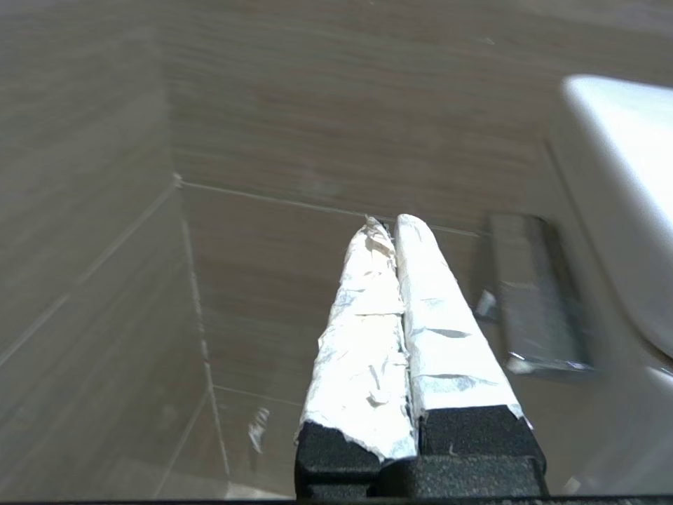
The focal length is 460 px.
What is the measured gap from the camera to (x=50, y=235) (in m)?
0.276

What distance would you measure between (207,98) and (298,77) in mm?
79

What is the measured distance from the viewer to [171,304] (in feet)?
1.512

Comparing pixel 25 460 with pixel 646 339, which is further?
pixel 25 460

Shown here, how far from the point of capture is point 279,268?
0.479 meters

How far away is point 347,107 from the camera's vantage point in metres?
0.360

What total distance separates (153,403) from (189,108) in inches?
11.37

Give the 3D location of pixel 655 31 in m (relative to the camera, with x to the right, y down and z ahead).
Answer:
(0.208, -0.144, 0.292)

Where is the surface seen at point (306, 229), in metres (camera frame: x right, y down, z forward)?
(-0.028, -0.022, 0.442)

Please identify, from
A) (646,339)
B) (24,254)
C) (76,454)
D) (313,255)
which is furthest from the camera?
(313,255)

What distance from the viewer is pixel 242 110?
374 millimetres

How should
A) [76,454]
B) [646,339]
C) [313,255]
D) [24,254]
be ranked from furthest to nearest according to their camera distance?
1. [313,255]
2. [76,454]
3. [24,254]
4. [646,339]

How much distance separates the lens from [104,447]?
38.4 cm

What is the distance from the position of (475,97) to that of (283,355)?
37.6 cm

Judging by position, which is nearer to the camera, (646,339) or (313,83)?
(646,339)

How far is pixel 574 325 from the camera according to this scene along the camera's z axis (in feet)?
0.519

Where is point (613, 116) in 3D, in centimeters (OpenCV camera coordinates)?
(11.3, -5.6, 18.4)

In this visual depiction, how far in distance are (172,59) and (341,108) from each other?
5.26 inches

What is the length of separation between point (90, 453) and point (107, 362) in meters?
0.072

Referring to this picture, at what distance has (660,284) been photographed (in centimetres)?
12.3

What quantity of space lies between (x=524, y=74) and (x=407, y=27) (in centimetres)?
9.0

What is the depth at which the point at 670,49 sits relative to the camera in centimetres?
29.7

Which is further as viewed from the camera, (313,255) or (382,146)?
(313,255)
